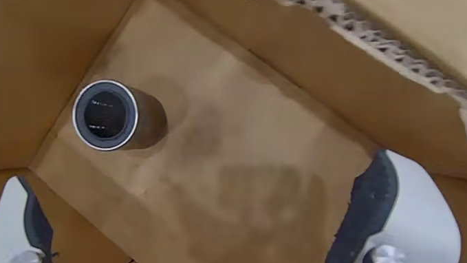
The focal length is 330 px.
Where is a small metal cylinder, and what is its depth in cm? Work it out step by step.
Pixel: (114, 117)
Endpoints: (116, 81), (121, 149)
Apparent size = √((121 - 116)² + (149 - 81)²) = 68 px
True size ≈ 4.8 cm
Distance from the camera = focal length · true size / apparent size = 330 · 4.8 / 68 = 23.3 cm
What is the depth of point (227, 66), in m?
0.284
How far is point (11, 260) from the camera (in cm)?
8.6
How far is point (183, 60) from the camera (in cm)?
29.2
